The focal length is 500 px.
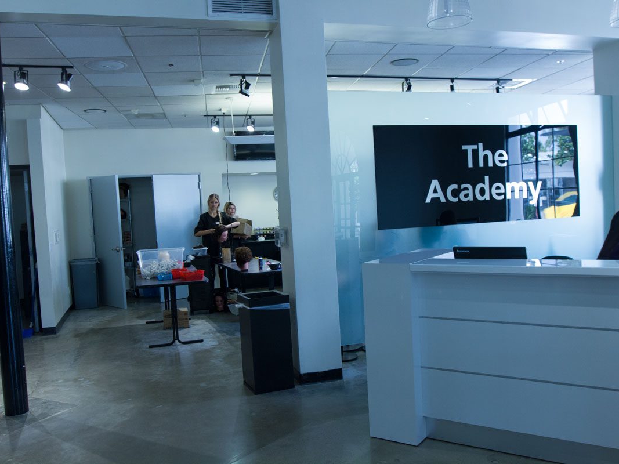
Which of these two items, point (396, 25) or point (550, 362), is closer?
point (550, 362)

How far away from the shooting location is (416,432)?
10.1 ft

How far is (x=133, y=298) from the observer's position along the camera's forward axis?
9.42 m

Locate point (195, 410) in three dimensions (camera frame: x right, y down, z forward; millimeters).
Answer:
(-877, 1380, 3858)

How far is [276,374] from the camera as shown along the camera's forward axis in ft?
13.7

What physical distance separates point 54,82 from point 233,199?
4780 mm

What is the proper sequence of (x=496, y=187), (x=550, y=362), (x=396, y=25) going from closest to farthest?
(x=550, y=362)
(x=396, y=25)
(x=496, y=187)

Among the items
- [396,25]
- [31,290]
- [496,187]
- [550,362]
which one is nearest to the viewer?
[550,362]

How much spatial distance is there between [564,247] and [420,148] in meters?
2.16

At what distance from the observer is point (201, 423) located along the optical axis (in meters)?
3.60

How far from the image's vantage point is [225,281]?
8.01 meters

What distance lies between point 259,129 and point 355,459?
7.42 m

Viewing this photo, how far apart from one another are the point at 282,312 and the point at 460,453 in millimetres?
1796

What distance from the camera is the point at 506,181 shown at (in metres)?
5.49

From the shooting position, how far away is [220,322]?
706 cm

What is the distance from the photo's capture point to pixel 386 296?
314 cm

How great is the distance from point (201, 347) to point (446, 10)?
4437 mm

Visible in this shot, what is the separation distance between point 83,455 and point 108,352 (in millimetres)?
2709

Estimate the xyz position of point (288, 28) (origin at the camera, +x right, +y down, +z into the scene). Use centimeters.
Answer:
(-18, -173, 426)

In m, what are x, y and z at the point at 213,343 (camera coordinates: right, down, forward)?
(-1.14, 1.32, 5.91)

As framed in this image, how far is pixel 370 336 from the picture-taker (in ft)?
10.6

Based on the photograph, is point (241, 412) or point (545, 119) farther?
point (545, 119)
